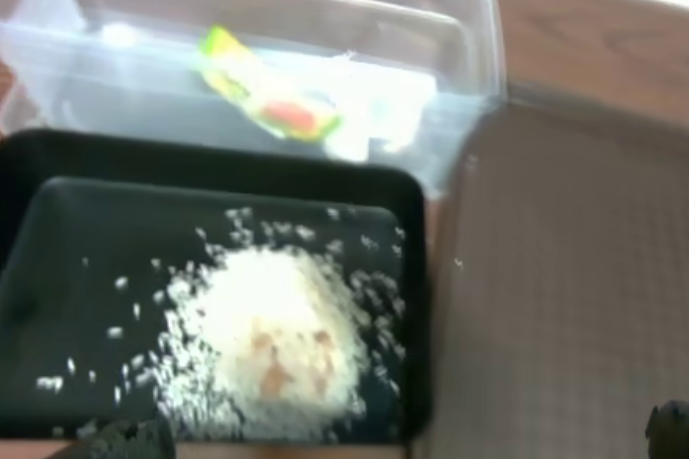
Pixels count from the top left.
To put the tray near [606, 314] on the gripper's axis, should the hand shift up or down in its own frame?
down
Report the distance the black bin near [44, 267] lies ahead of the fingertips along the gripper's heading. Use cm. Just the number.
20.5
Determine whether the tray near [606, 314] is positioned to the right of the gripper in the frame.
Yes
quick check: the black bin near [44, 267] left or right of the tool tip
left
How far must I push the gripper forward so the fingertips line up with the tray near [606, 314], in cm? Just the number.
25.0
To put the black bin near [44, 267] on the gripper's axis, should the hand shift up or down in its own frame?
down
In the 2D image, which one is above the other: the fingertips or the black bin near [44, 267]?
The black bin near [44, 267]
